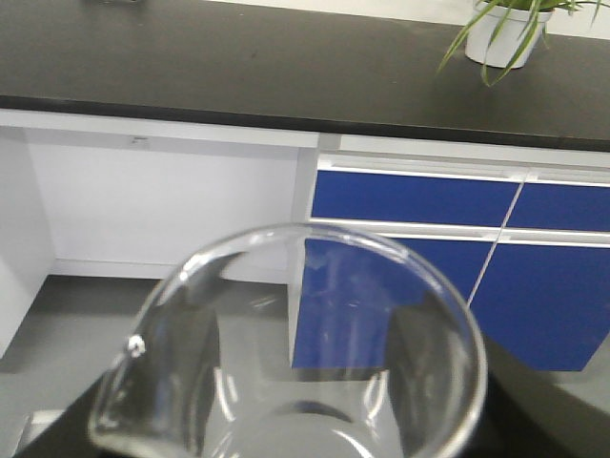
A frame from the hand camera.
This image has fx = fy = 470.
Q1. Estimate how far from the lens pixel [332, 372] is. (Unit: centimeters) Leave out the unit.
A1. 11.8

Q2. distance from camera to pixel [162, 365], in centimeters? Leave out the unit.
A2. 9.5

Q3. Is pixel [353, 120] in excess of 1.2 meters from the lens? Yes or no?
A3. No

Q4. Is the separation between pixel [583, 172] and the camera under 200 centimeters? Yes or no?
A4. Yes

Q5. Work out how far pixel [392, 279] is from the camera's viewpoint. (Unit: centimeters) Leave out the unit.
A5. 10.9

